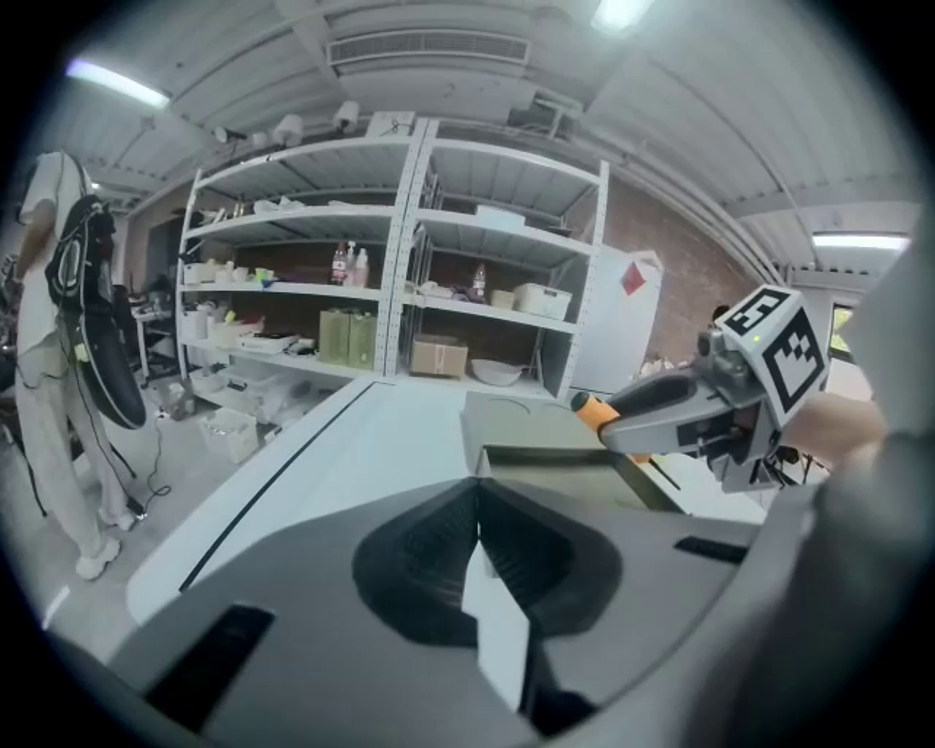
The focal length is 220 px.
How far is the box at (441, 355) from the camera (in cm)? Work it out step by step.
Real span ≈ 28.7 cm
Edges: (412, 353), (467, 358)
Span in pixels = √((467 − 412)² + (358 − 353)²) = 55 px
Depth = focal length × real span / span in pixels = 220 × 28.7 / 55 = 114.8 cm
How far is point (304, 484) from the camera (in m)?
0.20
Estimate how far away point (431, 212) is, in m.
0.91
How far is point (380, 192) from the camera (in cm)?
133.4
